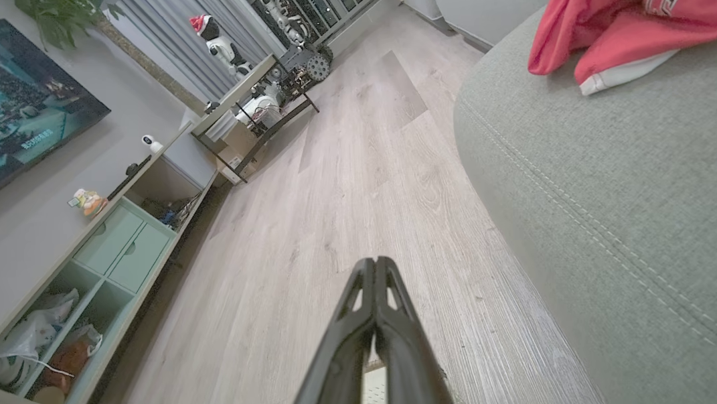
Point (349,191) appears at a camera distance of 125 centimetres.
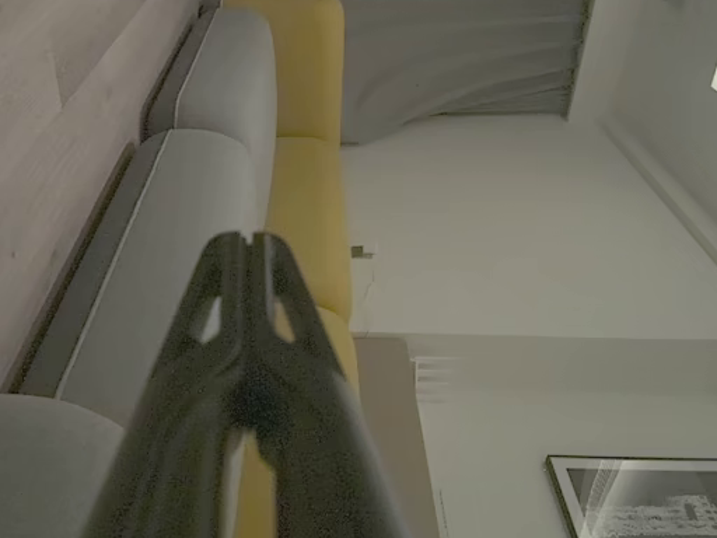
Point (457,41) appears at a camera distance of 383 centimetres.
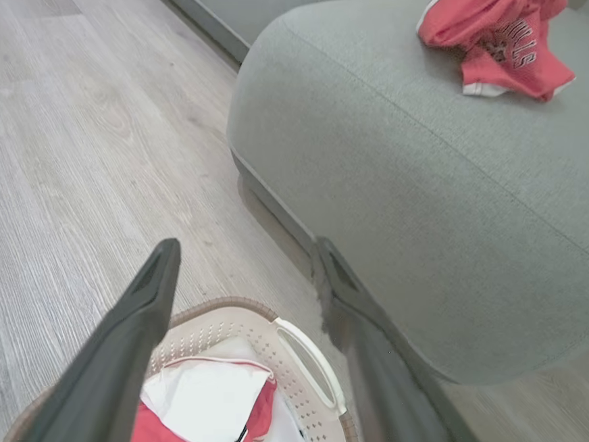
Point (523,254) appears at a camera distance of 33 centimetres.
